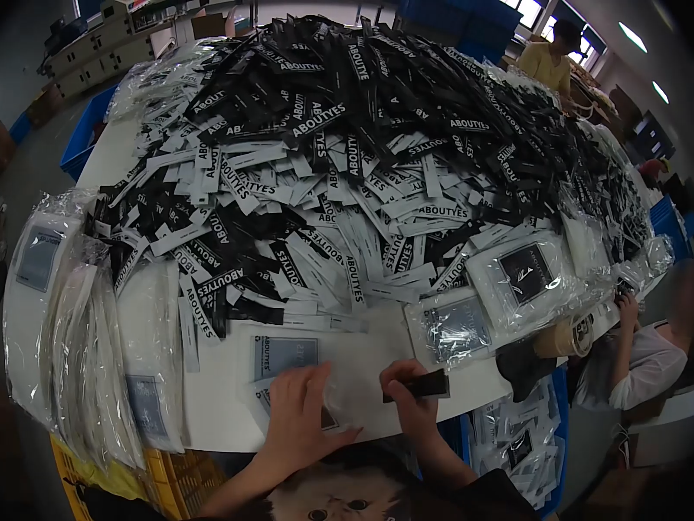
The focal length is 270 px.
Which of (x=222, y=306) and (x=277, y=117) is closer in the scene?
(x=277, y=117)

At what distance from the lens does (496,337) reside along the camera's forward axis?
1.198 feet

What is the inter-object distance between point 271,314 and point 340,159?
0.834 ft

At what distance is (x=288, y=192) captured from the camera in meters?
0.348

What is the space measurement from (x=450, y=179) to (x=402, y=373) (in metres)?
0.318

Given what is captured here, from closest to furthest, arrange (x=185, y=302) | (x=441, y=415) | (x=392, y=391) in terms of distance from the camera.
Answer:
(x=392, y=391)
(x=185, y=302)
(x=441, y=415)

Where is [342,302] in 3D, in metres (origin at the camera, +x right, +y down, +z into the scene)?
(-0.007, 0.067, 0.422)

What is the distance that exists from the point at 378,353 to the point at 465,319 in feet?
0.485

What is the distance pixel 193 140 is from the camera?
1.081 feet

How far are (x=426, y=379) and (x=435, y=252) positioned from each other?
263mm

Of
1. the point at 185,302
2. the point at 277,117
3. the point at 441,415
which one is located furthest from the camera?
the point at 441,415

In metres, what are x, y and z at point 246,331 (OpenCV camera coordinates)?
(-0.155, 0.110, 0.381)

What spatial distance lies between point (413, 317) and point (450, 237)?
0.152 metres

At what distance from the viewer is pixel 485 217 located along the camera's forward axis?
396 millimetres

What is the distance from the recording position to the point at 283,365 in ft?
1.216

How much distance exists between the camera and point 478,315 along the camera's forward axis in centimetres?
38.5

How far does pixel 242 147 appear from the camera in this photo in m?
0.325

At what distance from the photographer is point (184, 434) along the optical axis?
0.293 metres

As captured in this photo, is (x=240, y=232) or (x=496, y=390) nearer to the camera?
(x=240, y=232)

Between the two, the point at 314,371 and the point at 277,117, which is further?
the point at 277,117

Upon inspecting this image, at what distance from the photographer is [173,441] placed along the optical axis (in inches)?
10.33

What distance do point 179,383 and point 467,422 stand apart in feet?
1.867

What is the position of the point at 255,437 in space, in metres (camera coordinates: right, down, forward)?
(-0.132, 0.263, 0.314)
